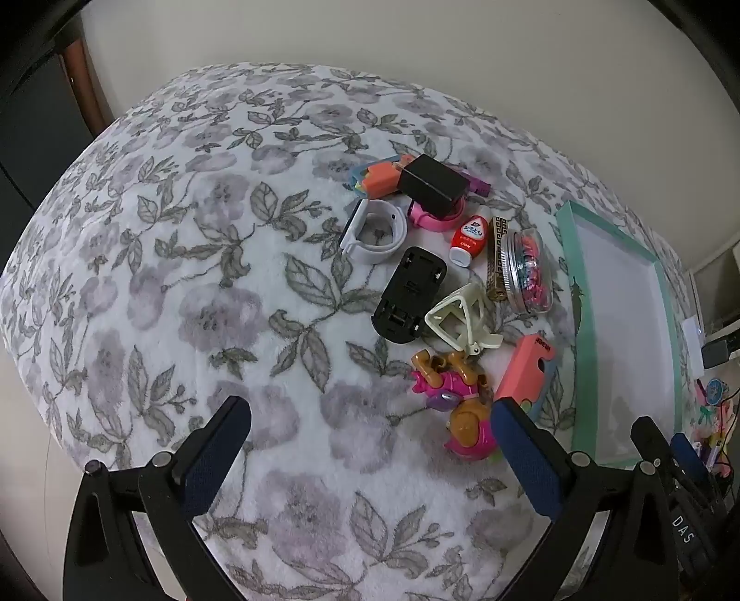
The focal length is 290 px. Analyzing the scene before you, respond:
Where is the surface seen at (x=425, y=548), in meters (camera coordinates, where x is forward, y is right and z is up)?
(0.151, 0.040, -0.165)

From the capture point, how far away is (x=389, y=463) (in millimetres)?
173

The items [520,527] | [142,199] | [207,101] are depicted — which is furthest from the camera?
[207,101]

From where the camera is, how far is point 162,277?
0.199 meters

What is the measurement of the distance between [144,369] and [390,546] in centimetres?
22.6

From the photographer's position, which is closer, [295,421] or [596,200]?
[295,421]

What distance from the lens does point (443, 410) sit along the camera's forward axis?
0.590ft

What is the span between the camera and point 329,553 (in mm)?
144

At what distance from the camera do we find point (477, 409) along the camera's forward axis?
0.164 metres

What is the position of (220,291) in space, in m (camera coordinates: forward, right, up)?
(0.202, -0.117, 0.021)

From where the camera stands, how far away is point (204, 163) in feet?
0.825

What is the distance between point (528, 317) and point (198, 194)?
340mm

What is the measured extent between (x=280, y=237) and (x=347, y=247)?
0.064 m

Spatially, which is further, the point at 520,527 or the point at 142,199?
the point at 142,199

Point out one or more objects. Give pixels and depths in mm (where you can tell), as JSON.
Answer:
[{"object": "cream clip", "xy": [463, 319]}, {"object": "white watch band", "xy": [375, 231]}, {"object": "clear jar", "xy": [530, 273]}, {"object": "red-and-white bottle", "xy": [470, 238], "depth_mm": 223}, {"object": "black charger", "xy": [433, 186], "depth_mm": 206}, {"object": "black clip holder", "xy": [410, 301], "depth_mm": 192}]

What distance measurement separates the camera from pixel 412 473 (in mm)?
172

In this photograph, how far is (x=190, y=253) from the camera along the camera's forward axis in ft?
0.690

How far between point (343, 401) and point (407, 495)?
3.16 inches
